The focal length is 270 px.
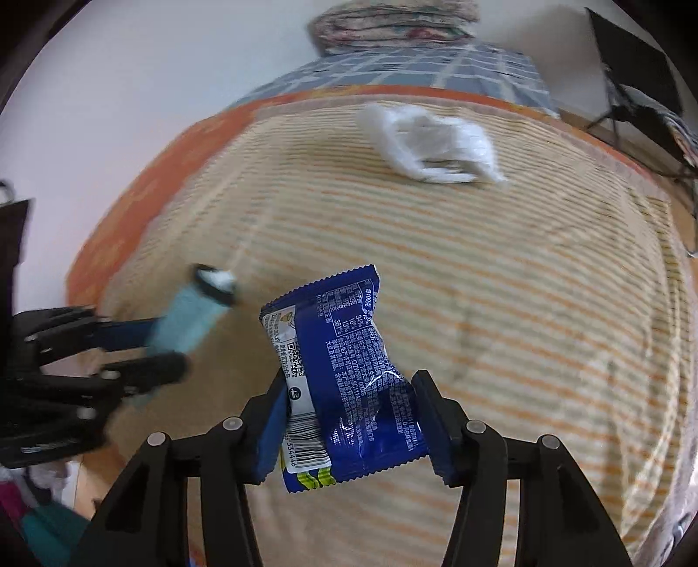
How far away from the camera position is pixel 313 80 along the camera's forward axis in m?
0.575

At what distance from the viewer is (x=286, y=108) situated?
333mm

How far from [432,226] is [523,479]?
0.508ft

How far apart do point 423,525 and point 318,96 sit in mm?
584

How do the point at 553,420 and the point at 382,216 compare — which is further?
the point at 382,216

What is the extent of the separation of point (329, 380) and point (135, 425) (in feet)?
0.611

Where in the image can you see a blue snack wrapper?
(344,384)

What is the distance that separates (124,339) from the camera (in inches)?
4.89

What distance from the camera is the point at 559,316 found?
0.407ft

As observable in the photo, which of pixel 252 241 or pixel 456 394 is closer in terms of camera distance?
pixel 456 394

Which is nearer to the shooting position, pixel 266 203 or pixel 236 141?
pixel 266 203

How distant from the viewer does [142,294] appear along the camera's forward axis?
0.204 metres

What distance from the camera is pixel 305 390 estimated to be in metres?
0.104

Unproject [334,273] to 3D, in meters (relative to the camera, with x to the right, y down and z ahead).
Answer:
(-0.010, -0.019, 0.168)

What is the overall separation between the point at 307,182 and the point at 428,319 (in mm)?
161

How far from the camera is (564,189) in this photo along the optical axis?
16.3cm

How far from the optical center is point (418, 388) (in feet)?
0.330

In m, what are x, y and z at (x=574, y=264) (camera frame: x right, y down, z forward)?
(0.152, -0.026, 0.134)
